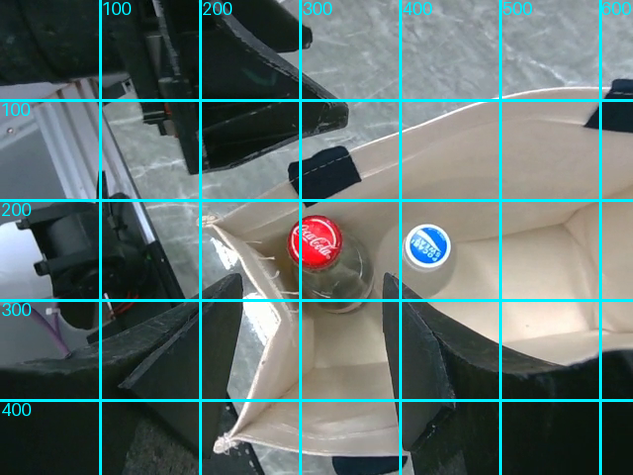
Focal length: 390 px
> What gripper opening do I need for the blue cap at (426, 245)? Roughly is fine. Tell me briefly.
Maybe 3 cm.
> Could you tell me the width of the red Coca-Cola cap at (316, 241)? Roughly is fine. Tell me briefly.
Around 3 cm across.
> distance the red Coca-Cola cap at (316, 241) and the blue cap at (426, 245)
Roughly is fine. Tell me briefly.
10 cm or so.
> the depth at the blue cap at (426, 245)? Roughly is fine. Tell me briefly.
26 cm, roughly.
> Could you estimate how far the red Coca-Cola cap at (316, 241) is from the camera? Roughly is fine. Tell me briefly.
Around 19 cm.
